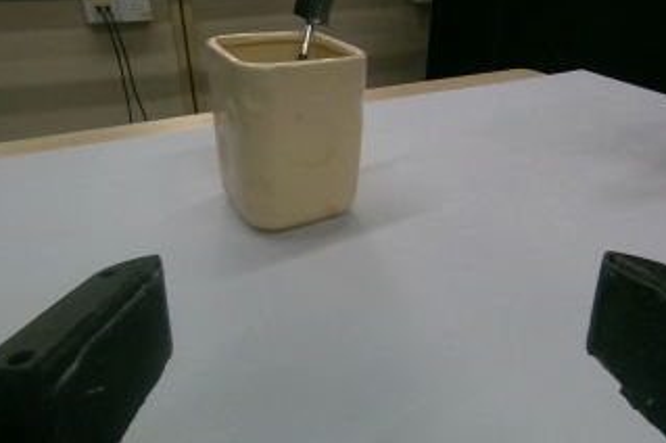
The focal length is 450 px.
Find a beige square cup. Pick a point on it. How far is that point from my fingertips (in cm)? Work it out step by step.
Where the fingertips would meet: at (373, 272), depth ≈ 11.4 cm
Beige square cup: at (287, 101), depth ≈ 24.9 cm
Forward = object depth - fingertip depth = 24.9 - 11.4 = 13.5 cm
Right of the fingertips ≈ -3.6 cm
Down from the fingertips ≈ -8.5 cm
Distance = sqrt(forward^2 + right^2 + down^2) = sqrt(13.5^2 + (-3.6)^2 + (-8.5)^2) = 16.4 cm
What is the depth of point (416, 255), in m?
0.290
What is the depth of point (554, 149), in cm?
43.9
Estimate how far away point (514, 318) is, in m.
0.247
